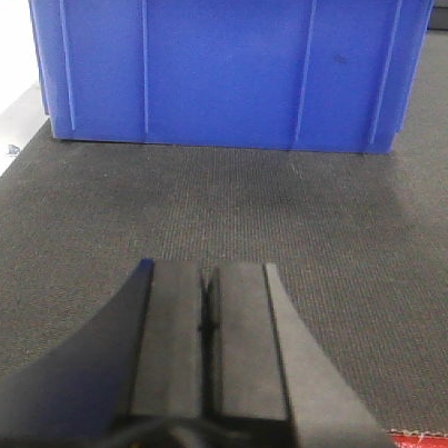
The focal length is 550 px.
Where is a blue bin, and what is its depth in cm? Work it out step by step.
Position in the image: (226, 45)
Opposite edges: (35, 46), (421, 46)
Size in pixels = 421 - 35 = 386 px
Physical size ~ 31.8 cm
Distance from the camera = focal length * physical size / size in pixels = 550 * 31.8 / 386 = 45.3 cm
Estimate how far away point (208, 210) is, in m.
0.400
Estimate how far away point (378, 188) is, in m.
0.443
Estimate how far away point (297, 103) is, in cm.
47.7
